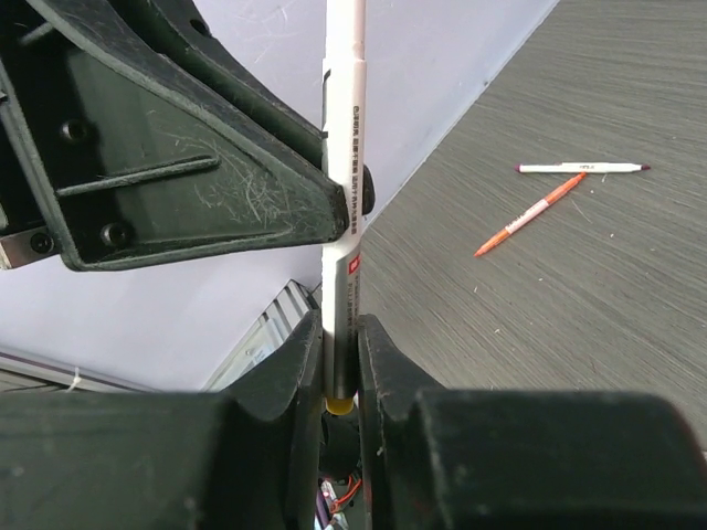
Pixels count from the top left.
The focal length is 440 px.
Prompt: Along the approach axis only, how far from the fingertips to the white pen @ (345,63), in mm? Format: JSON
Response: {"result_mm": 13}

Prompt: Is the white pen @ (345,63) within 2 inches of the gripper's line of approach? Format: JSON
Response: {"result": false}

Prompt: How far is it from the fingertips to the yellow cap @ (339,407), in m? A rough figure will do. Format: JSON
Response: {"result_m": 0.03}

